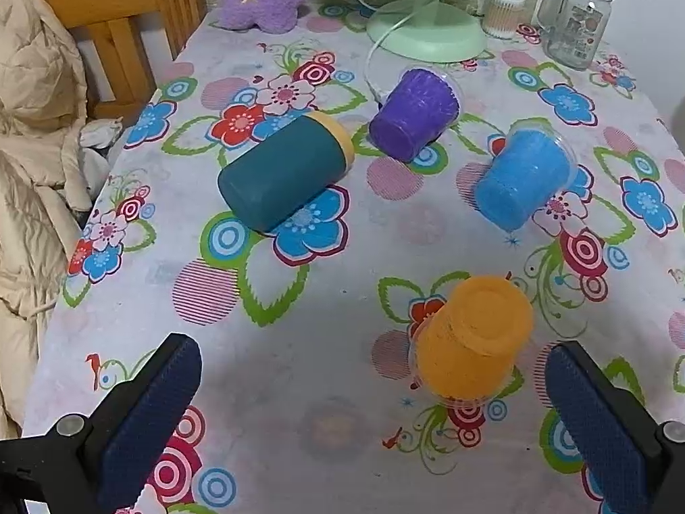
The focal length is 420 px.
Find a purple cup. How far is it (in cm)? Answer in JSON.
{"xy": [415, 122], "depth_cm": 36.7}
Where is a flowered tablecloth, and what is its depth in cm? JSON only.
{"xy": [298, 355], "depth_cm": 28.3}
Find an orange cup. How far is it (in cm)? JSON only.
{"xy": [470, 337], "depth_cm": 21.7}
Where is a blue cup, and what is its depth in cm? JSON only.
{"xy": [525, 182], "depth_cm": 32.5}
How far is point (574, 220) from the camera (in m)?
0.370
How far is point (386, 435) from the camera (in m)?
0.251
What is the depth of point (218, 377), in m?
0.268
